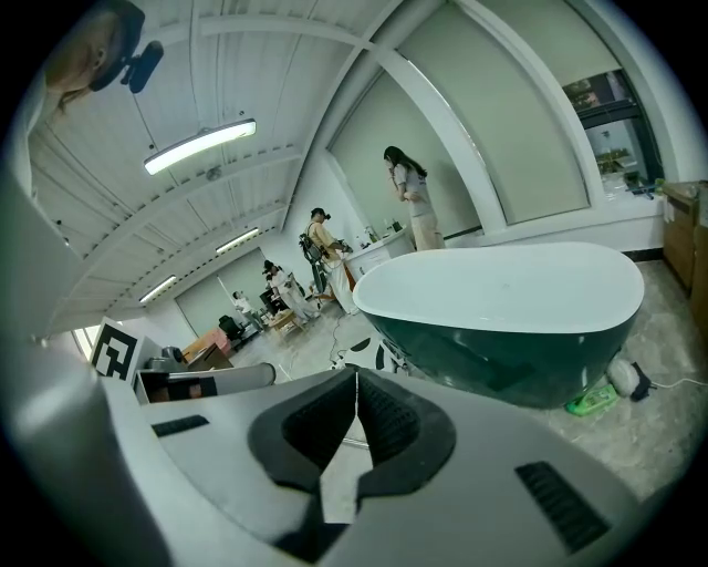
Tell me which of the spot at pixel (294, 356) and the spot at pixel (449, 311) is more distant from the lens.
The spot at pixel (294, 356) is farther.
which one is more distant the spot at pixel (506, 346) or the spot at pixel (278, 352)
That would be the spot at pixel (278, 352).
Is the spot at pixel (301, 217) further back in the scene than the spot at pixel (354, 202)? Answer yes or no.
Yes.
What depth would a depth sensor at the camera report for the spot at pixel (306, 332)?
Maybe 2.78 m.
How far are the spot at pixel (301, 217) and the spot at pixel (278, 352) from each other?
Close to 3.20 m.
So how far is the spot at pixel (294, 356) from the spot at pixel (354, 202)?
My estimate is 2.49 m.
